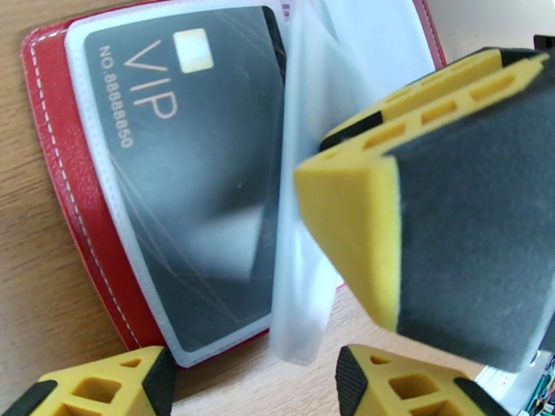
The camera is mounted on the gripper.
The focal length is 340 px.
Sorting detections by x descending, would the open red card holder near [52, 151] come after or before an object sitting exactly at the image centre?
After.

Turning the photo upside down by flipping it top to bottom, on which side would the open red card holder near [52, 151] appear, right or left?
Left.

